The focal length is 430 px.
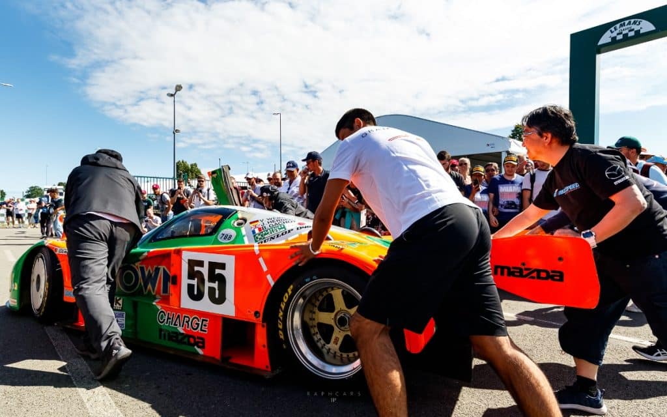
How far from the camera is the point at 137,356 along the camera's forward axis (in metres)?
3.17

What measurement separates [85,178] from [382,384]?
8.78 feet

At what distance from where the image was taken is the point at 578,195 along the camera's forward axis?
2256 mm

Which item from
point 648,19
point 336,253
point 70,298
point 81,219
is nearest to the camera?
point 336,253

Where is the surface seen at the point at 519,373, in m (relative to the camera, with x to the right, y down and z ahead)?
(0.73, 0.64, 1.68)

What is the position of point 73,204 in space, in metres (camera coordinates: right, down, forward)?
(-1.87, -0.03, 3.09)

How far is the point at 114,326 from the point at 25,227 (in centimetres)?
2536

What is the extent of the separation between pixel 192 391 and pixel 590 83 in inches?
363

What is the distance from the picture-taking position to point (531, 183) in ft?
18.0

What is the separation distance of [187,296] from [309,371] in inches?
40.6

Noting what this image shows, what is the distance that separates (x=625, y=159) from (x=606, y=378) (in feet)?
4.87

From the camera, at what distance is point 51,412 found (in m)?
2.30

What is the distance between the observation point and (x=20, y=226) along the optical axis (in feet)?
76.5

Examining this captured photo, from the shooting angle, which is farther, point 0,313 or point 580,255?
point 0,313

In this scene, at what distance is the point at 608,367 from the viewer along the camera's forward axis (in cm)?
296

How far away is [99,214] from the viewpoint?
3059 mm

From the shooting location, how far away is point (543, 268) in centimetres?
213

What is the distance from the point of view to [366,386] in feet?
7.94

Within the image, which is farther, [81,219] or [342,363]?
[81,219]

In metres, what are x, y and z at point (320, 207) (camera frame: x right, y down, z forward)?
(-0.06, 0.00, 1.97)

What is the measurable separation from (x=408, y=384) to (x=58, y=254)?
3.15 m

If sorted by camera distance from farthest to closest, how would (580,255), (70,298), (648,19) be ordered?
1. (648,19)
2. (70,298)
3. (580,255)
